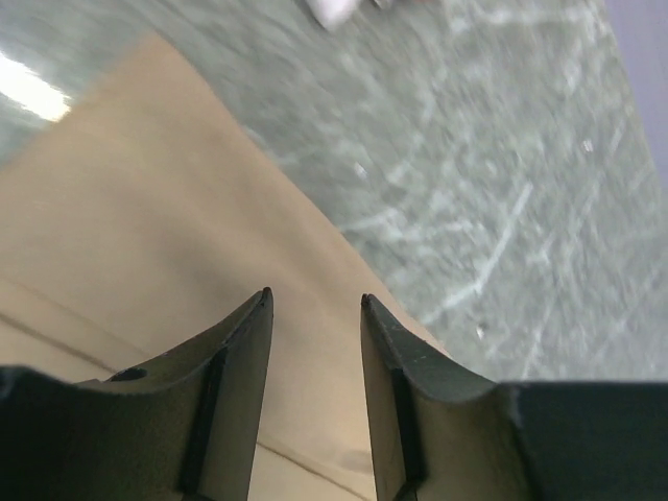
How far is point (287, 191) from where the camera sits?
0.214 m

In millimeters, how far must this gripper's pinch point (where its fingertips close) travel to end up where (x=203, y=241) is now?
76

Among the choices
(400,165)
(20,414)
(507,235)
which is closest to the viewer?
(20,414)

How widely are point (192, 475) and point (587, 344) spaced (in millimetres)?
480

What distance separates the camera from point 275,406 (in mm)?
233

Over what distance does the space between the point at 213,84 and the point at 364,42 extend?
91 millimetres

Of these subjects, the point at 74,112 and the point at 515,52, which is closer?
the point at 74,112

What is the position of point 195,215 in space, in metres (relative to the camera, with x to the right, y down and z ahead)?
(-0.064, -0.018, 0.191)

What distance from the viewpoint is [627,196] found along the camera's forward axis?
0.429 m

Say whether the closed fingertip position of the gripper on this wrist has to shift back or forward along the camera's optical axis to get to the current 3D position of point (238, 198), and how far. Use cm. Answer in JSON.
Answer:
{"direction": "forward", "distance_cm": 5.1}

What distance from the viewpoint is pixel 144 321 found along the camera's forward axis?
18.6 cm

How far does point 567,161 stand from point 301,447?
0.318 m

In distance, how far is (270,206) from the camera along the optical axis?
0.691 ft

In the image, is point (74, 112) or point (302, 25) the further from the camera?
point (302, 25)

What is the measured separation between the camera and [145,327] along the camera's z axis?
7.36 inches

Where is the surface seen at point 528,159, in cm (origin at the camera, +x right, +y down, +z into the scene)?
(15.6, -7.5, 32.3)

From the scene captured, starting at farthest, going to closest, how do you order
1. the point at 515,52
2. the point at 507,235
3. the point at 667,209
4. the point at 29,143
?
the point at 667,209, the point at 507,235, the point at 515,52, the point at 29,143

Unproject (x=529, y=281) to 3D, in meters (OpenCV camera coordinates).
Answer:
(0.172, 0.025, 0.354)

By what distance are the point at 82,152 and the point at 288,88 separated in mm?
98

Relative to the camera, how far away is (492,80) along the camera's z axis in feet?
0.933

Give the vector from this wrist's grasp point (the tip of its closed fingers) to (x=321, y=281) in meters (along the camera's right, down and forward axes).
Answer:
(0.000, -0.001, 0.087)

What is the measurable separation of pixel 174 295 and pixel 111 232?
4.0 centimetres

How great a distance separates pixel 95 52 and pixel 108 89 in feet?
0.045

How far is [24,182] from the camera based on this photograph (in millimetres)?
154

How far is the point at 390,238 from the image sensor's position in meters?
0.259

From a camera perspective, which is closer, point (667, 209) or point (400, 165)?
point (400, 165)

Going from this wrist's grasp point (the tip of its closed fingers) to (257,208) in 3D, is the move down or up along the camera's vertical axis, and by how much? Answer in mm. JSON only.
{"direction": "up", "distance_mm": 40}
